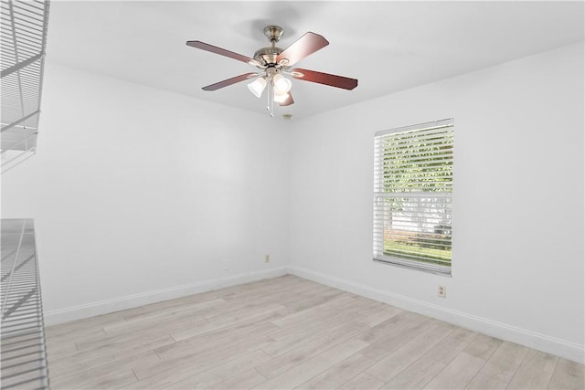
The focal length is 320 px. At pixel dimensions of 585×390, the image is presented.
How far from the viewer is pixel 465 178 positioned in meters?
2.97

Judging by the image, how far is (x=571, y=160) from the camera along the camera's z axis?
7.88 ft

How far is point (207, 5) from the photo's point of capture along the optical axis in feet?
6.47

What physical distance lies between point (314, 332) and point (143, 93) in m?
2.97

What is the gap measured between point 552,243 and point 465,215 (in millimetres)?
668

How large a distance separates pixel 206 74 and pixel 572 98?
3.06 metres

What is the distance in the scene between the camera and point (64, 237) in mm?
2910

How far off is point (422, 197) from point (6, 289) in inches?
131

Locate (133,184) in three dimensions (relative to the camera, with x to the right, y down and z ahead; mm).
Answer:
(-1671, -106, 3324)

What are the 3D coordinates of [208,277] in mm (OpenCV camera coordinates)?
(-1037, 1020, 3910)

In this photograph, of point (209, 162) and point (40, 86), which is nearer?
point (40, 86)

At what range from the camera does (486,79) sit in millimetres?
2830

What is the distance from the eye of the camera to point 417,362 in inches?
91.6

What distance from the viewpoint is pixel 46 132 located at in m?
2.80

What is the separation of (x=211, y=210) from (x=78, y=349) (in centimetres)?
191

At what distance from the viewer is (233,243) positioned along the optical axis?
4148 millimetres

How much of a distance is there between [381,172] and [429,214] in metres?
0.74

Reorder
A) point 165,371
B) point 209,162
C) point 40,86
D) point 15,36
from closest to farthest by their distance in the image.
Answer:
point 15,36, point 40,86, point 165,371, point 209,162

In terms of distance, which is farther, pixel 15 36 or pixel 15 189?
pixel 15 189

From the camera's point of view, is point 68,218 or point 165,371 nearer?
point 165,371

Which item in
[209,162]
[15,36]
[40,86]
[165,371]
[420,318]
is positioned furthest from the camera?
[209,162]

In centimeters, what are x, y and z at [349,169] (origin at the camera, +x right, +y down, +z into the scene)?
(72, -32, 400)

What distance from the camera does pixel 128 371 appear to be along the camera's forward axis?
7.08 ft
